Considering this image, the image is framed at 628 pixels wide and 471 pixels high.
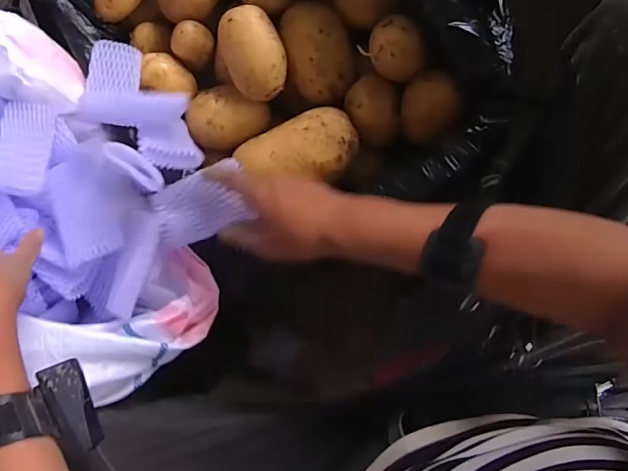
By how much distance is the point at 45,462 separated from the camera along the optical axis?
287mm

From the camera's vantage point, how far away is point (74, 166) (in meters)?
0.447

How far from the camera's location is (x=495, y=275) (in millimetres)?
284

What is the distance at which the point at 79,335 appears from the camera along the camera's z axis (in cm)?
40.5

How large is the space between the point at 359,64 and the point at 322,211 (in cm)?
23.3

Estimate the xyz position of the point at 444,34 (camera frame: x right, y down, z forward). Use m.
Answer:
(0.121, -0.174, 0.403)

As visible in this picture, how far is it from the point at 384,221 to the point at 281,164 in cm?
18.5

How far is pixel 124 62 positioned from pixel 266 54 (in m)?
0.161

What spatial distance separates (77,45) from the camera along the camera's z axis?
0.486 m

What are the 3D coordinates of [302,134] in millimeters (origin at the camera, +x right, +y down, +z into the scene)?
(-10, -97, 472)

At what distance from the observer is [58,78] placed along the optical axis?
0.438 metres

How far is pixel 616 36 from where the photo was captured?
0.943ft

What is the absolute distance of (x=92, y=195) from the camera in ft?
1.458

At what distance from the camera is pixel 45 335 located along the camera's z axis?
0.394 metres

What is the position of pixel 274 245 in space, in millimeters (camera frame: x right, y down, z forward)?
(-30, 8, 369)
